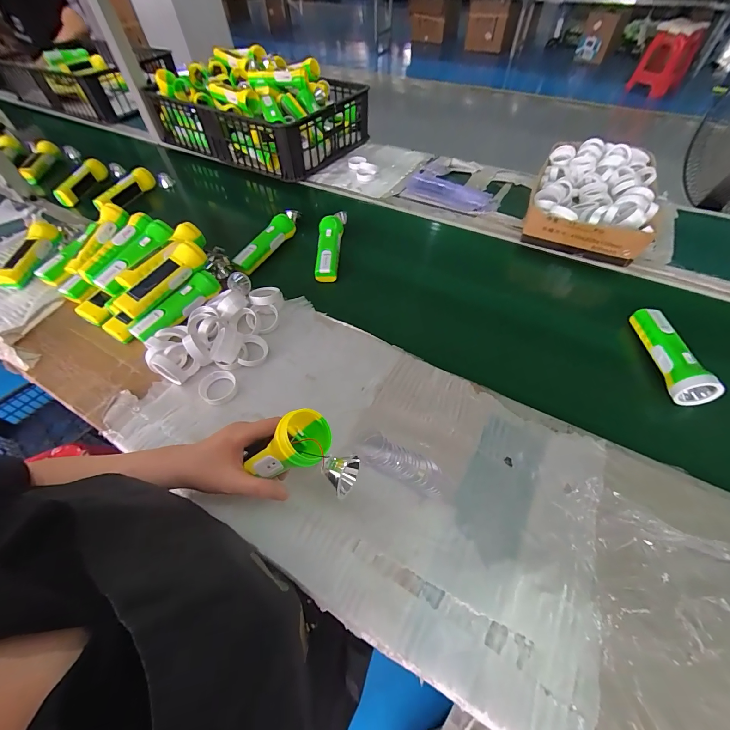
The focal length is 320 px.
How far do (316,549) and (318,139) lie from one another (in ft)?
2.71

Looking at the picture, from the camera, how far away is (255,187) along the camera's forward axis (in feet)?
2.69

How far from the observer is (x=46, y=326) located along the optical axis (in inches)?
19.87

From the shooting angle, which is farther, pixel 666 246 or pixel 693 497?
pixel 666 246

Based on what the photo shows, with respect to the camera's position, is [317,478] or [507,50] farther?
[507,50]

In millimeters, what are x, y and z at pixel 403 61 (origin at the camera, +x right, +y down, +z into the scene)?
(241, -1921, 2046)

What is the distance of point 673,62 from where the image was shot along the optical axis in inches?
58.34

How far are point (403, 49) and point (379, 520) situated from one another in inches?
103.72

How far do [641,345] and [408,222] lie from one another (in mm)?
486

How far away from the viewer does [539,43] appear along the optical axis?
1826 mm

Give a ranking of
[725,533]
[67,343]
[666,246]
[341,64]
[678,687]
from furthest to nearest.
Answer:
[341,64], [666,246], [67,343], [725,533], [678,687]

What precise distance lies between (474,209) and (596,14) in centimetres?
182.0

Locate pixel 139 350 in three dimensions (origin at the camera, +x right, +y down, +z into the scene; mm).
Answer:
(-362, -23, 519)

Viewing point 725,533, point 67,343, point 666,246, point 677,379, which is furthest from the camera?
point 666,246

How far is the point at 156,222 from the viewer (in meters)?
0.53

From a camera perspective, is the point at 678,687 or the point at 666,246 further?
the point at 666,246

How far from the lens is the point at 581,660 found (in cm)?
30.5

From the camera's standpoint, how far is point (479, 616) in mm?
327

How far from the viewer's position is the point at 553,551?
35.8 centimetres

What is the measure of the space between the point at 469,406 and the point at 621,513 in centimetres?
20.1

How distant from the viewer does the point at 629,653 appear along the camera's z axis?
0.30 metres

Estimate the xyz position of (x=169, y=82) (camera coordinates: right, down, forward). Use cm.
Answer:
(-37.1, -53.6, 61.2)

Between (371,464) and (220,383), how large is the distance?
0.25 meters
